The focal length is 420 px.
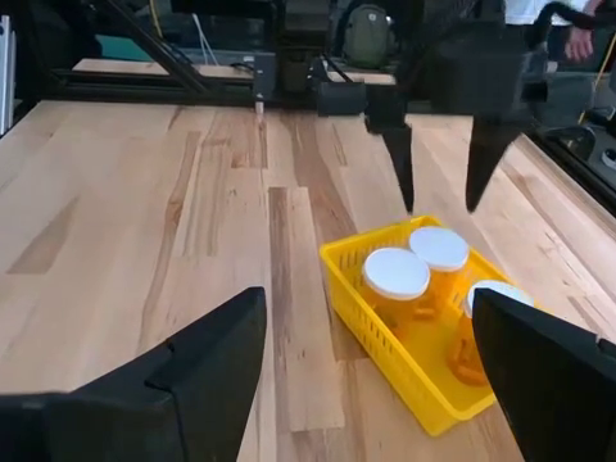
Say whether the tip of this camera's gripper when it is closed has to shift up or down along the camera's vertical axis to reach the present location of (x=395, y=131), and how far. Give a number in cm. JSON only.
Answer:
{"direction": "up", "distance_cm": 8.6}

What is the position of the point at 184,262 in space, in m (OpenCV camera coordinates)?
(-0.108, 0.028, 0.374)

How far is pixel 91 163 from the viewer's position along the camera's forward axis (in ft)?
1.616

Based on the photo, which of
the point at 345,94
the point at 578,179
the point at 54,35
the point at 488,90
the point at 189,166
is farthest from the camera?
the point at 54,35

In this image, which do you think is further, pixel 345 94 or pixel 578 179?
pixel 578 179

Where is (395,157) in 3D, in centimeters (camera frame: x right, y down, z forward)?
(6.3, -5.3, 29.4)

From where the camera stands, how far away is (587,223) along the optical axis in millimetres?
457

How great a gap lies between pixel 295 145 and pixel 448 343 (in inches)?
13.34

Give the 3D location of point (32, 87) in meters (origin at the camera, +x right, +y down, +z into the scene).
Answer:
(-0.383, -0.200, 0.604)

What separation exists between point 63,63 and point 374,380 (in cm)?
66.1

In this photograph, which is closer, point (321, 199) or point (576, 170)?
point (321, 199)

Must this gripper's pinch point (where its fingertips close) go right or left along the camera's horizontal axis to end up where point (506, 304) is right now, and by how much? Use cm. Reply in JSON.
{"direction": "right", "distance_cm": 2.7}

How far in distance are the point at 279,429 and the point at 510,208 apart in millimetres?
364

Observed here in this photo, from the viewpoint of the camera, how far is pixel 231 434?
83 mm

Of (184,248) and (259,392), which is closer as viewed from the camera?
(259,392)

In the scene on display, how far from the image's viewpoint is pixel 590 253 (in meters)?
0.415

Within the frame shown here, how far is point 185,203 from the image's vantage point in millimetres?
441

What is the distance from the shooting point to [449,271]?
0.943 feet

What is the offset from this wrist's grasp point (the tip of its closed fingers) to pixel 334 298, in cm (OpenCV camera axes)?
(0.3, 3.3, 21.5)

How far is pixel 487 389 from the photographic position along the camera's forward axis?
285mm

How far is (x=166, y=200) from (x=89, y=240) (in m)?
0.085

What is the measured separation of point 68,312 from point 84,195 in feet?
0.529

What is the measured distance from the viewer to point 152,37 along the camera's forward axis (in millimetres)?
617

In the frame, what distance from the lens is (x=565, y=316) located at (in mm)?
345

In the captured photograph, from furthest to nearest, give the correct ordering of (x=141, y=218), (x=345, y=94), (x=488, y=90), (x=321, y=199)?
(x=321, y=199)
(x=141, y=218)
(x=345, y=94)
(x=488, y=90)

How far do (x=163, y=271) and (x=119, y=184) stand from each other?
6.07 inches

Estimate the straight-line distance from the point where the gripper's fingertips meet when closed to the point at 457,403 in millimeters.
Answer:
214
